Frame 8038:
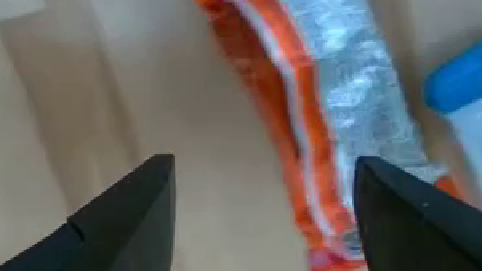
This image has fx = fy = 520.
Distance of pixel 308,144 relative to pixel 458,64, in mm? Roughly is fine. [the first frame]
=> Estimated: 41 mm.
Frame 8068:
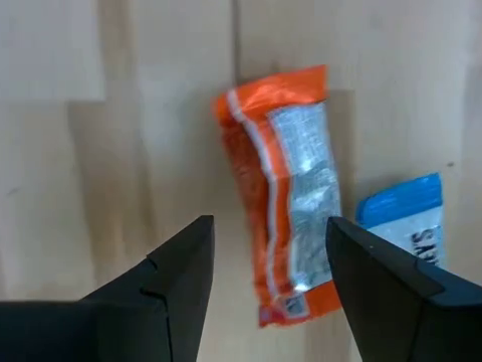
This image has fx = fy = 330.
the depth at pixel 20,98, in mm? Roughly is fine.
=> It's about 109 mm away.
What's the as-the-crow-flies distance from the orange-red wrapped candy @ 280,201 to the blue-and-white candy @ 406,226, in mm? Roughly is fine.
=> About 48 mm apart.
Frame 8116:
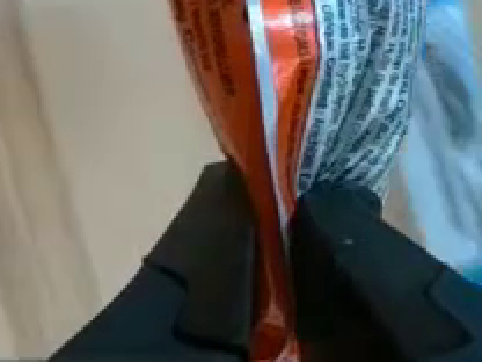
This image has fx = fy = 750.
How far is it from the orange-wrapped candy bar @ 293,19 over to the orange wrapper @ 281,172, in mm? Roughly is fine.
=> About 19 mm apart.
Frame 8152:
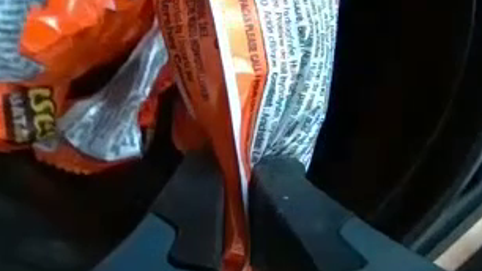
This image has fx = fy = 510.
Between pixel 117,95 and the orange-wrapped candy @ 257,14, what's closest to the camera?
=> The orange-wrapped candy @ 257,14, by the look of it.
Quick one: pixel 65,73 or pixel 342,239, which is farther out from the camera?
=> Pixel 65,73, I'd say.
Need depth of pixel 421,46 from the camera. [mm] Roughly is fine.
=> Close to 145 mm.
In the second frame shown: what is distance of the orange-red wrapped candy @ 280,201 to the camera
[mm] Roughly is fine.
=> Roughly 105 mm.
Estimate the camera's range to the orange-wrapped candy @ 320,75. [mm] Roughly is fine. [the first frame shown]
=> Roughly 117 mm from the viewpoint.
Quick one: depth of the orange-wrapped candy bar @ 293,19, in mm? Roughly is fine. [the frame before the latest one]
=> Looks like 91 mm.
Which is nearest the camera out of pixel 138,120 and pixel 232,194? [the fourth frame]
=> Pixel 232,194 is nearer the lens.
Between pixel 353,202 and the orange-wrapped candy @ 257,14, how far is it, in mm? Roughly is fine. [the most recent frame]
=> Close to 69 mm.
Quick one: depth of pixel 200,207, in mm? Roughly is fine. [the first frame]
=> It's roughly 141 mm from the lens.
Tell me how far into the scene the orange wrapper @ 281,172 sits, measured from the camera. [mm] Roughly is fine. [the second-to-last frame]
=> Somewhere near 95 mm.
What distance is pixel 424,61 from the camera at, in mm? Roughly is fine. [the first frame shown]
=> Its depth is about 133 mm.
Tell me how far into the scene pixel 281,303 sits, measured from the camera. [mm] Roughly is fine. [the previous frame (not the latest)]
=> It's roughly 97 mm from the lens.
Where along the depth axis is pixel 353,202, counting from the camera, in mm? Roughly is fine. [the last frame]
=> 145 mm or so.
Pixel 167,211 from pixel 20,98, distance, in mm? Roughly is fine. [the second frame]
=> About 61 mm.
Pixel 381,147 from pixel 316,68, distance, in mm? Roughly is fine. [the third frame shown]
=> 15 mm or so.
